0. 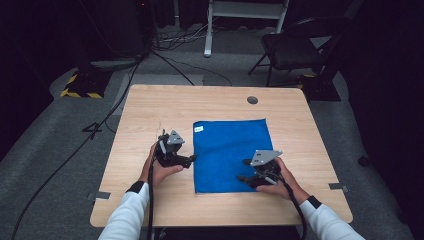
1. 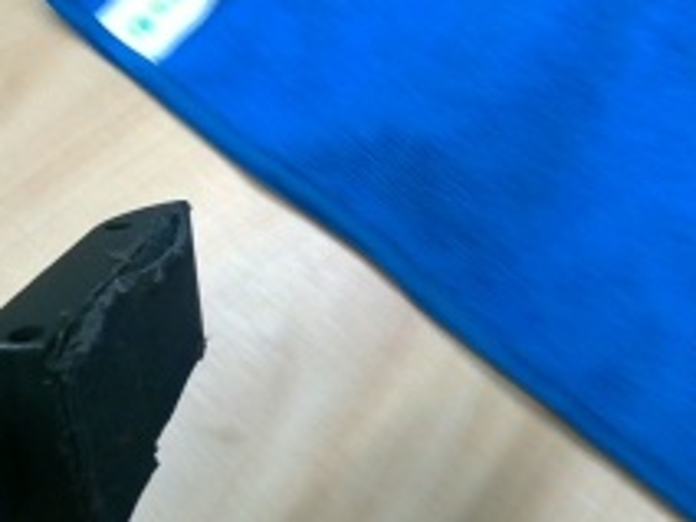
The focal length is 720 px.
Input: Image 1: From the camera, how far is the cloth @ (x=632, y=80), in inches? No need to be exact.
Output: roughly 7 inches
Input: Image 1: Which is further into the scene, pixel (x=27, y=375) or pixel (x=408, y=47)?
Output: pixel (x=408, y=47)
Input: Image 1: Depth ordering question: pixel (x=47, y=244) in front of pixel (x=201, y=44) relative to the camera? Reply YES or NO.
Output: YES
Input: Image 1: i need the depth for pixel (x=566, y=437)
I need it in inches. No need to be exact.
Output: roughly 5 inches
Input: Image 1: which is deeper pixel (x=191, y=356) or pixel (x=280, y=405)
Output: pixel (x=280, y=405)
